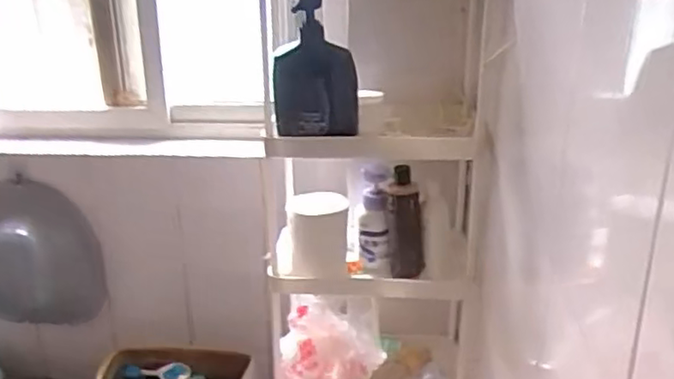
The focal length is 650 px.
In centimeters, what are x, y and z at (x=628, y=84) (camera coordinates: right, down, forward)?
(41.9, -15.1, 95.3)

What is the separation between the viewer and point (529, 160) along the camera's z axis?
3.326 feet

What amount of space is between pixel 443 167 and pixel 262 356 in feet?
2.780

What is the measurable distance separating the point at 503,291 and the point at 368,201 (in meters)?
0.267

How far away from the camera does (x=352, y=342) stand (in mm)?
1124

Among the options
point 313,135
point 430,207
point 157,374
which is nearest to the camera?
point 313,135

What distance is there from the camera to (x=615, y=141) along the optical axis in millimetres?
1004

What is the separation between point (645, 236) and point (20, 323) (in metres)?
1.466

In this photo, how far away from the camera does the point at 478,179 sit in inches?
39.80

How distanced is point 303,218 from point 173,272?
0.726m

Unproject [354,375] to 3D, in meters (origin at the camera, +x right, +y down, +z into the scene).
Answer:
(0.030, 0.318, 1.121)

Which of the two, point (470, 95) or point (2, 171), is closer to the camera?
point (470, 95)

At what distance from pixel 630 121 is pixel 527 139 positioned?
151 millimetres

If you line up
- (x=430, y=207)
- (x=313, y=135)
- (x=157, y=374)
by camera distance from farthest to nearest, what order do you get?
1. (x=157, y=374)
2. (x=430, y=207)
3. (x=313, y=135)

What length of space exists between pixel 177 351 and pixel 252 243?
0.303m

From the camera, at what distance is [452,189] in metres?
1.040

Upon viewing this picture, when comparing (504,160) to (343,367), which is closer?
(504,160)

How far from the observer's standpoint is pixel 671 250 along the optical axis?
101.9 centimetres

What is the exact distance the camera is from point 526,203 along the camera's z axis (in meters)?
1.042

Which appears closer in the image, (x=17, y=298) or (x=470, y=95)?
(x=470, y=95)

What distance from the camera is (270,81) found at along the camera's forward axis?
0.984m

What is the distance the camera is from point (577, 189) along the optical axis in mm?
1050

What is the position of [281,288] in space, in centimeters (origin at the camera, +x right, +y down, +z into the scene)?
(-8.8, 15.7, 103.4)
